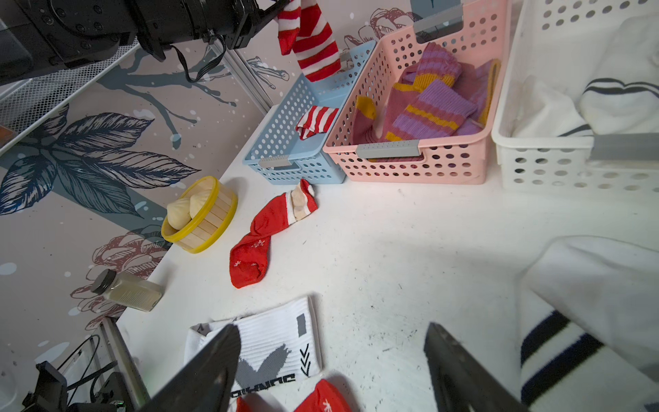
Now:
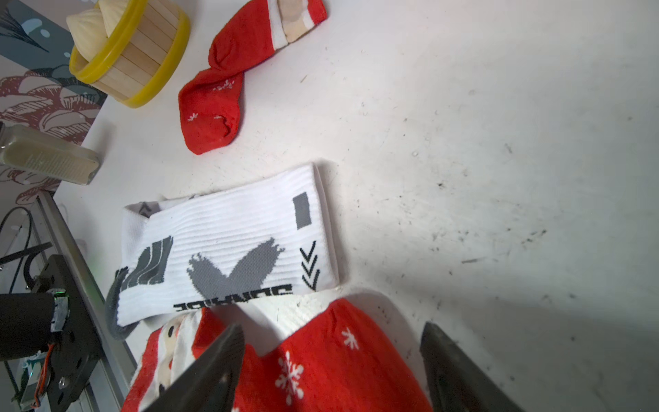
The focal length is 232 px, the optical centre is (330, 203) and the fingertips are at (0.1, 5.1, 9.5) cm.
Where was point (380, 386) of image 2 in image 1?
out of view
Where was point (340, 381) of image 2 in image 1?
out of view
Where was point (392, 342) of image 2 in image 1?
[349, 406]
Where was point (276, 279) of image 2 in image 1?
[286, 371]
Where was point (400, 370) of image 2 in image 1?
out of view
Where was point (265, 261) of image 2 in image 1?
[279, 359]
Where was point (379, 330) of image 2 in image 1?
[343, 399]
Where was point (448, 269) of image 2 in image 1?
[376, 355]
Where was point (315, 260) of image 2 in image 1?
[308, 355]
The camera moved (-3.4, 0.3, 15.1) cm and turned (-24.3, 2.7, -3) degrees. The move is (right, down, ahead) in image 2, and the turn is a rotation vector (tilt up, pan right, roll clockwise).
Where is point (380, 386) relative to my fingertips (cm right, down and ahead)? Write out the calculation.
Same point in image 1: out of view, so can't triangulate
Estimated depth ≈ 11.5 cm
Right of the camera ≈ 2.5 cm
Down from the camera ≈ 8.5 cm
Offset = (right, down, depth) - fingertips = (2.5, 8.5, 11.5) - (0.1, 5.1, 9.5) = (2.4, 3.4, 2.0) cm
If I closed now, would that point be between the fingertips? no
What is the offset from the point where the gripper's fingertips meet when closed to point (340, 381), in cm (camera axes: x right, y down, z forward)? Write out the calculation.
Same point in image 1: out of view, so can't triangulate
Estimated depth ≈ 12.4 cm
Right of the camera ≈ 0.5 cm
Down from the camera ≈ 8.9 cm
Offset = (right, down, depth) - fingertips = (0.5, 8.9, 12.4) - (0.1, 5.1, 9.5) = (0.4, 3.8, 2.9) cm
If I closed now, would that point be between the fingertips? no
